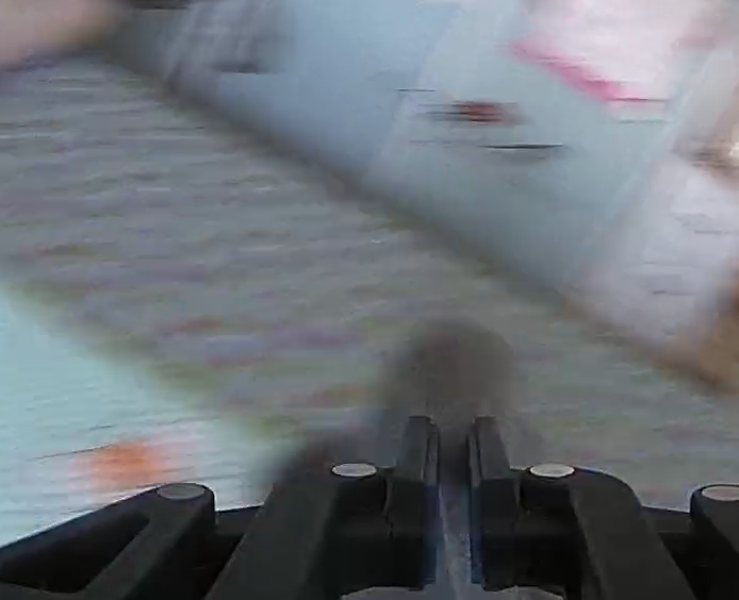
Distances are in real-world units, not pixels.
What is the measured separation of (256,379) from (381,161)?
1568mm

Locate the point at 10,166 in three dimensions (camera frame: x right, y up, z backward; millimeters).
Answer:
(-481, 169, -975)

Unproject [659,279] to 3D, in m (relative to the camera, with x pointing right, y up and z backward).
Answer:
(0.924, 0.060, -2.437)

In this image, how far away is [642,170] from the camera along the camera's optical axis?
2.29m

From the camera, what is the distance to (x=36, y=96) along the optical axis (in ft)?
3.85

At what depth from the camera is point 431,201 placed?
2403mm

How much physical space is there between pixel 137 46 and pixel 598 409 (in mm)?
1766

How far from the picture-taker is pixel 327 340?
3.384 feet

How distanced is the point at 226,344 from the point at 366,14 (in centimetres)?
154.0

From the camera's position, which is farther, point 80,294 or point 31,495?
point 80,294

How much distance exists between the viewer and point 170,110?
1420 mm

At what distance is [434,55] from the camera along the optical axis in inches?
87.22

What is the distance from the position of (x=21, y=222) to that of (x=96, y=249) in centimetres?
9.9

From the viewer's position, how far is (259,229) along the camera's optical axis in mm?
1193

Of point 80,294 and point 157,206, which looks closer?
point 80,294

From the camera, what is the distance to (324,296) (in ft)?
3.71

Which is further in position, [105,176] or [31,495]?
[105,176]

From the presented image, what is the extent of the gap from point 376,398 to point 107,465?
38.9 cm

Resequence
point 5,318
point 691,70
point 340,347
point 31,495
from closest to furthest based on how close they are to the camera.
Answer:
1. point 31,495
2. point 5,318
3. point 340,347
4. point 691,70

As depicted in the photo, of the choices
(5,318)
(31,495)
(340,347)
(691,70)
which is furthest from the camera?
(691,70)

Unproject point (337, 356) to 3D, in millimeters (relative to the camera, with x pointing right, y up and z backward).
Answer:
(-41, -72, -1010)

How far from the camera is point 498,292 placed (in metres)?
1.47

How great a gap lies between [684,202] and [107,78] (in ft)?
5.70
